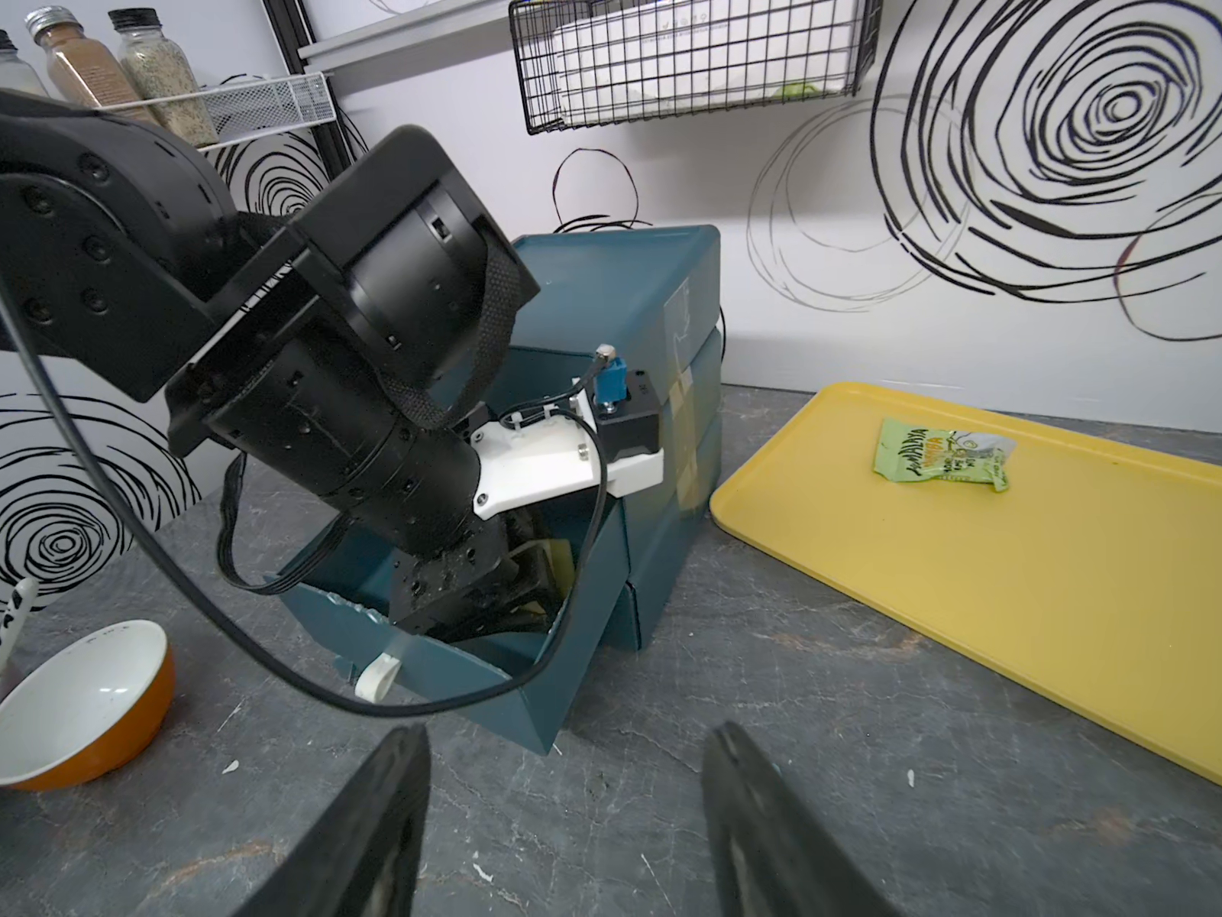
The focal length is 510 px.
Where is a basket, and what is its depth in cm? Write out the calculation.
Position in the image: (612, 62)
Endpoints: (517, 66), (868, 66)
Span in the image = 868 - 517 = 351 px
Actual span ~ 26.9 cm
Distance = focal length * actual span / span in the image = 510 * 26.9 / 351 = 39.1 cm
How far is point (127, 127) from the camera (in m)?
0.145
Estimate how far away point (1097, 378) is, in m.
0.488
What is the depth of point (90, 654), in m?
0.409
